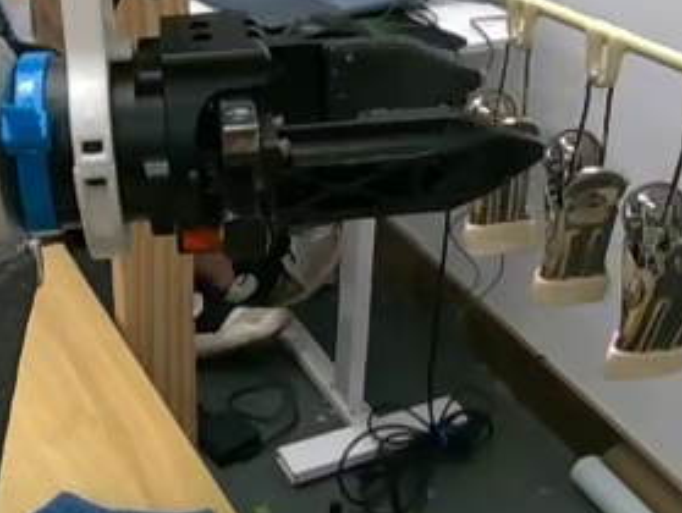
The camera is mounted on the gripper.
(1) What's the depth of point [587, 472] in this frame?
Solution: That's 1576 mm.
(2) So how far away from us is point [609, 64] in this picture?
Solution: Estimated at 269 mm.
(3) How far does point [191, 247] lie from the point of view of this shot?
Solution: Somewhere near 259 mm.
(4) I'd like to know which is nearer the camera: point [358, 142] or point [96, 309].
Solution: Should be point [358, 142].
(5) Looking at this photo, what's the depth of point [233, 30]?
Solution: It's 251 mm away.
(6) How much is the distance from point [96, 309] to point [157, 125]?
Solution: My estimate is 429 mm.
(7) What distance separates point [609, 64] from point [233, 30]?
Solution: It's about 106 mm.
